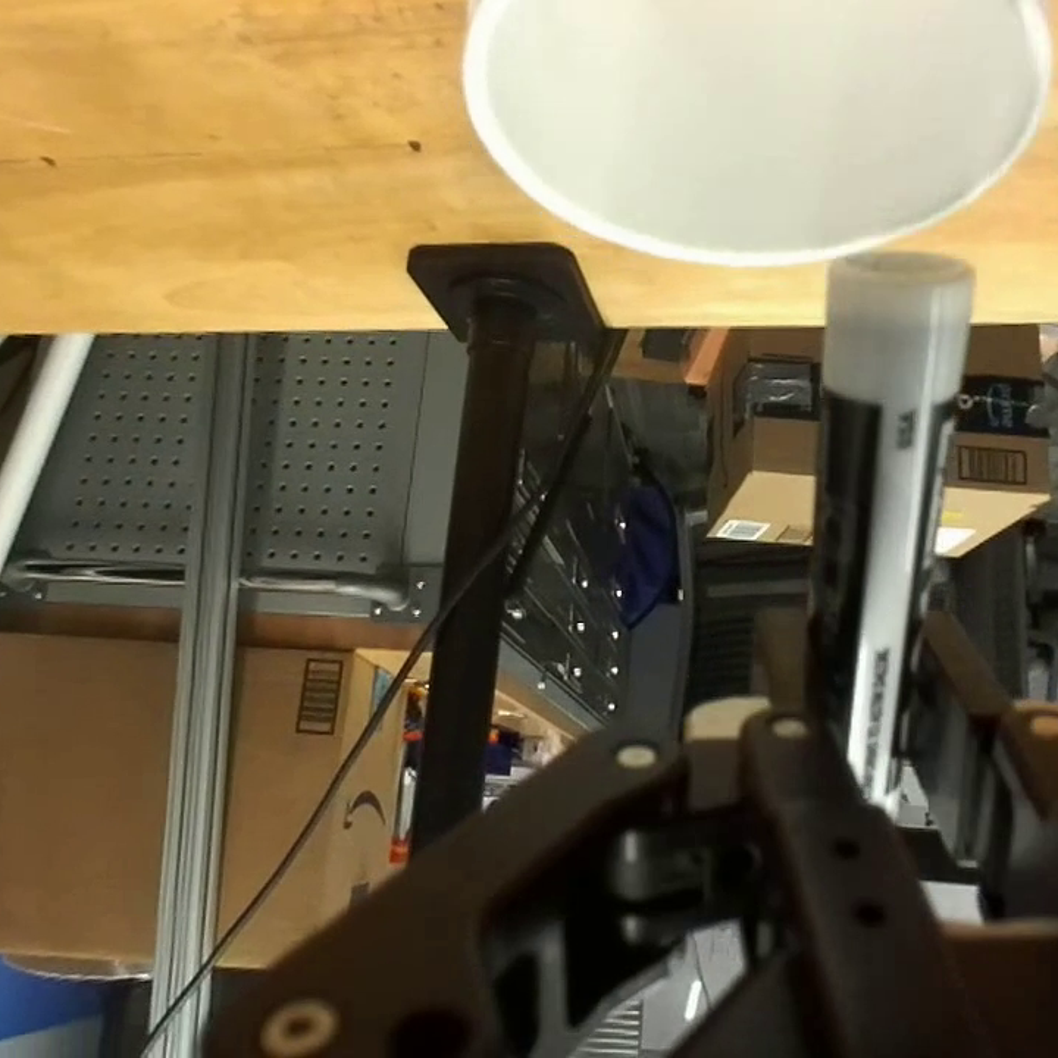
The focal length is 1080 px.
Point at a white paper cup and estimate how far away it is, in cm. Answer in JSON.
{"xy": [756, 134], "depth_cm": 20.6}
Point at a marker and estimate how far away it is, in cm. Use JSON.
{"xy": [888, 384], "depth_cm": 12.8}
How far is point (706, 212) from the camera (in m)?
0.208
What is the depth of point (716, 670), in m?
2.318
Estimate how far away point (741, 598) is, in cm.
232.9
